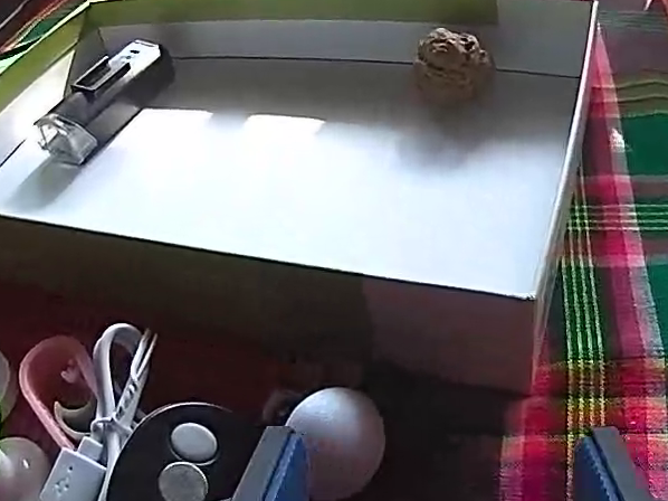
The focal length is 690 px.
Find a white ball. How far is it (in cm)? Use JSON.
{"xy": [340, 435], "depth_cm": 13.9}
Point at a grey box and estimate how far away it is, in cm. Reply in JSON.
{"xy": [261, 217], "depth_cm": 21.9}
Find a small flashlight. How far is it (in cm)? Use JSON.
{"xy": [102, 100], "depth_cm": 25.2}
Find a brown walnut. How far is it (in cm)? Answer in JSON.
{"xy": [454, 63], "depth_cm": 23.6}
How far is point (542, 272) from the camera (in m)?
0.147
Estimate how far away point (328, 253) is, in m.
0.205
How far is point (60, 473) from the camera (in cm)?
13.3
